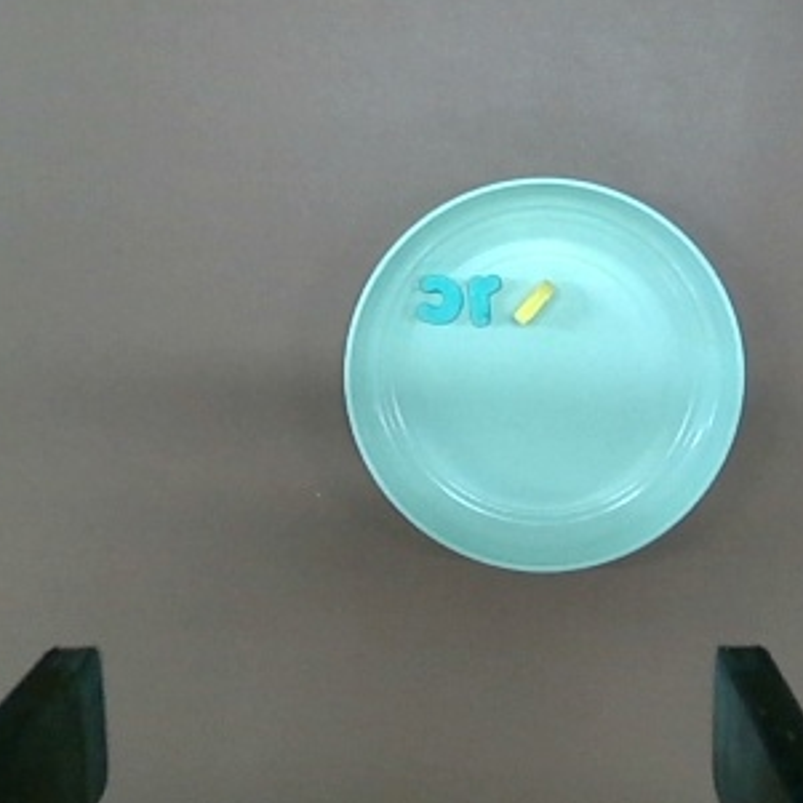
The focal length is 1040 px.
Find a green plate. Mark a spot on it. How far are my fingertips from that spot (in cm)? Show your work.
Where the fingertips would meet: at (412, 669), depth ≈ 16.4 cm
Green plate: at (550, 441), depth ≈ 53.3 cm
Ahead = object depth - fingertip depth = 53.3 - 16.4 = 36.9 cm
Right of the fingertips ≈ 4.8 cm
Down from the fingertips ≈ 2.2 cm
Straight-line distance = sqrt(ahead^2 + right^2 + down^2) = sqrt(36.9^2 + 4.8^2 + 2.2^2) = 37.3 cm
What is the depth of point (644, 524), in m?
0.520
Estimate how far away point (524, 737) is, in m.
0.553
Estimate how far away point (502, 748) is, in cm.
55.4
